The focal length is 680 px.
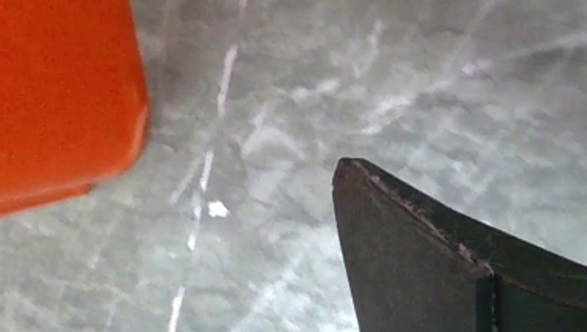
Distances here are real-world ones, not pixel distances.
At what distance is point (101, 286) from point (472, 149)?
0.564 ft

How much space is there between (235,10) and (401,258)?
15.7 centimetres

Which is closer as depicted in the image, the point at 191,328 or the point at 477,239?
the point at 477,239

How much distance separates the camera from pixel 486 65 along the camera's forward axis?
20.7cm

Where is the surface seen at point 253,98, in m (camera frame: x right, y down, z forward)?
(-0.015, -0.025, 0.248)

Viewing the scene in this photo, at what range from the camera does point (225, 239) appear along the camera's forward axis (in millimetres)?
261

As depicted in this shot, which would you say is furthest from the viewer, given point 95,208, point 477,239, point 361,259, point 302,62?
point 95,208

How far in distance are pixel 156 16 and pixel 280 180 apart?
8.6 centimetres

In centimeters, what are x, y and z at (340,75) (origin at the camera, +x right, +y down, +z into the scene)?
(1.5, -3.1, 23.0)

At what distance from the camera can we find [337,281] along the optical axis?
239 mm

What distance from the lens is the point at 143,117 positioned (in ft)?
0.888

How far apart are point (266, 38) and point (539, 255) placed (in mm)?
161

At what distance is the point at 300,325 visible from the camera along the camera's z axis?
0.248 meters

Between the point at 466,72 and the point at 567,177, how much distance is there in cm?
3.9

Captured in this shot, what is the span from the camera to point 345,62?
22.9cm

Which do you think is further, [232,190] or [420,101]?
[232,190]

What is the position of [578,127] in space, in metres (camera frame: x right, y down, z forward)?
(0.076, -0.011, 0.198)

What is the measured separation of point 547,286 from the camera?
8.3 cm

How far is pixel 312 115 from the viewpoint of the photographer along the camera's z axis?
23.7 centimetres

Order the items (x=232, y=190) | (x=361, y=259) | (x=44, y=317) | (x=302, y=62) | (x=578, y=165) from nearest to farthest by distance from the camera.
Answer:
(x=361, y=259)
(x=578, y=165)
(x=302, y=62)
(x=232, y=190)
(x=44, y=317)

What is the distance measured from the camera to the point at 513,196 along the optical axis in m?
0.208

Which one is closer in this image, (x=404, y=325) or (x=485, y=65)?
(x=404, y=325)

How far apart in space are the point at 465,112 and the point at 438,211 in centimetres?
10.5
